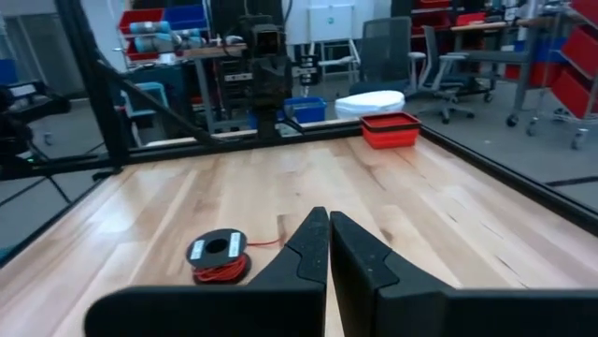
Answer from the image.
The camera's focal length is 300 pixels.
Given pixel x=71, y=313 and pixel x=496, y=76, return the one farther from the camera.
=> pixel x=496, y=76
is pixel x=517, y=158 closer than 12 feet to the camera
Yes or no?
=> yes
Of pixel x=73, y=137 and pixel x=307, y=141, which one is farther from the camera?
=> pixel x=73, y=137
Let me know the depth of pixel x=306, y=36. Use feet. No need to be exact. Don't use digits.
=> fifteen feet
Distance, pixel x=307, y=141 to pixel x=71, y=313? Use feet. No need to be exact. Don't use digits.
=> two feet
